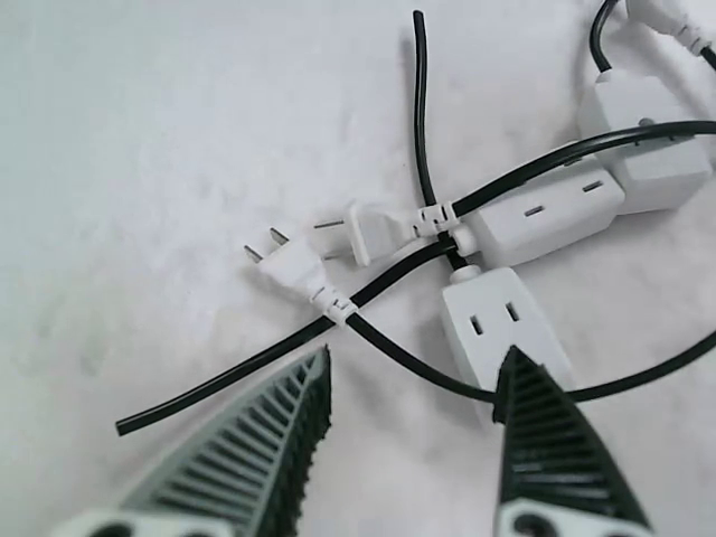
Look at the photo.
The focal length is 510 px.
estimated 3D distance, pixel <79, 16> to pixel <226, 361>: 7 in
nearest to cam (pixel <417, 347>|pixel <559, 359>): pixel <559, 359>
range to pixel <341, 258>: 7 in
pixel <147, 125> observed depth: 8 in
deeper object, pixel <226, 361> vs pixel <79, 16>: pixel <79, 16>
